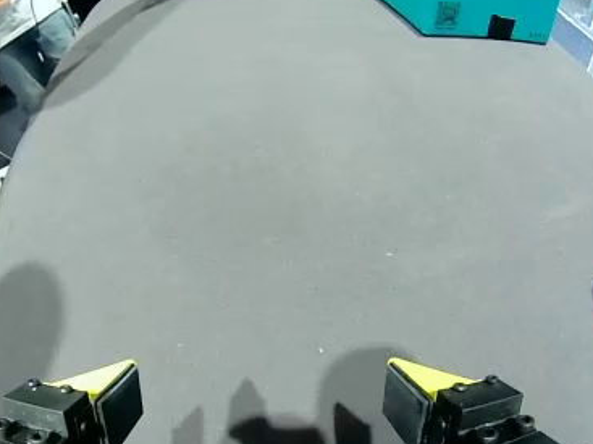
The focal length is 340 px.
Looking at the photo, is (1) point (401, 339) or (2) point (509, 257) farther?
(2) point (509, 257)

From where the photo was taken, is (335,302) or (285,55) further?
(285,55)

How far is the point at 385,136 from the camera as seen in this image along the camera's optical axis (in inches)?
12.55

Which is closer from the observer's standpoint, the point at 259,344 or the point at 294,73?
the point at 259,344

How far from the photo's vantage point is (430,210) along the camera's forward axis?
0.271 m

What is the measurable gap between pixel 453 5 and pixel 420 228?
1.222ft

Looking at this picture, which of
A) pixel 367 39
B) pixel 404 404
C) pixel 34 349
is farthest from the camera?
pixel 367 39

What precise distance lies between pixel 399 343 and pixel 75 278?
26.8 centimetres

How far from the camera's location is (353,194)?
28.3cm

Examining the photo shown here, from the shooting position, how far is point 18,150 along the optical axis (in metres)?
0.362

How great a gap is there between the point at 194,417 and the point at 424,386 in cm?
16.8

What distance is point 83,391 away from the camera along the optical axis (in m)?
0.065

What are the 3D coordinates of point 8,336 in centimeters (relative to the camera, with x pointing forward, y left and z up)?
(22.0, 26.3, -10.3)

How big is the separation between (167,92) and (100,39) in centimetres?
33.1

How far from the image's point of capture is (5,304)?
238 mm

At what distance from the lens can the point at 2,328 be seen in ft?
0.734

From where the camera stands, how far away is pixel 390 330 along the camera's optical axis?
221mm

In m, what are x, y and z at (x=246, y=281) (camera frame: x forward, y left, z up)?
(0.246, 0.036, -0.043)

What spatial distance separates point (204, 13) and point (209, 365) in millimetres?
576

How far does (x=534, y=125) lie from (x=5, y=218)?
638mm

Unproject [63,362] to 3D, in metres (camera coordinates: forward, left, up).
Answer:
(0.210, 0.184, -0.111)

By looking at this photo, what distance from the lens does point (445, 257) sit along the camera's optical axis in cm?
24.7

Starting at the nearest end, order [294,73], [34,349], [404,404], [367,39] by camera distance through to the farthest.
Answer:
1. [404,404]
2. [34,349]
3. [294,73]
4. [367,39]
